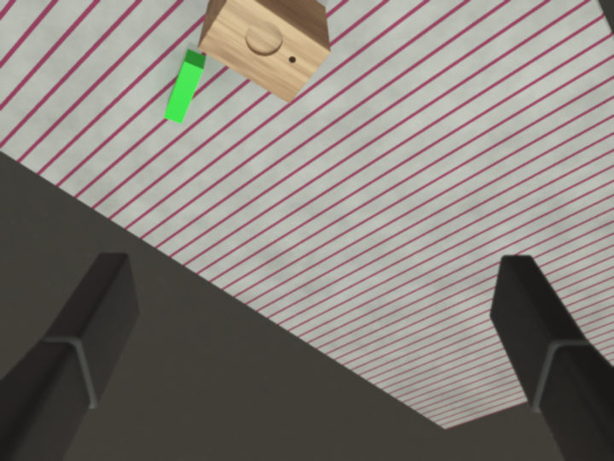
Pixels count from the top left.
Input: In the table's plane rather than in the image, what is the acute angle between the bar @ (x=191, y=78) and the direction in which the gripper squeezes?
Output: about 63°
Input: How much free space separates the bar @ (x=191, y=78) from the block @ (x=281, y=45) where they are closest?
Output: about 4.2 centimeters
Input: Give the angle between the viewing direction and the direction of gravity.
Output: about 46°
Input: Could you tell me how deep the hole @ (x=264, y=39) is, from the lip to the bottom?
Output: about 0.5 centimeters
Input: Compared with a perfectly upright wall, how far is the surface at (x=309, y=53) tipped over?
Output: about 90°
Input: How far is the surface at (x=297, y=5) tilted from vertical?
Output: about 0°
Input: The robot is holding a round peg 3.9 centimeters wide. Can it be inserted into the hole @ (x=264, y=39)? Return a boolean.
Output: false
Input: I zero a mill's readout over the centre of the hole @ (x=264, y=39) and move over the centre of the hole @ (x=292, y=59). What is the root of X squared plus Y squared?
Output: about 2.5 centimeters
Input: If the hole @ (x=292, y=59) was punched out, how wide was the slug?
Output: about 0.5 centimeters
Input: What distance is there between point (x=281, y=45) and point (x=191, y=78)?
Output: about 11.0 centimeters
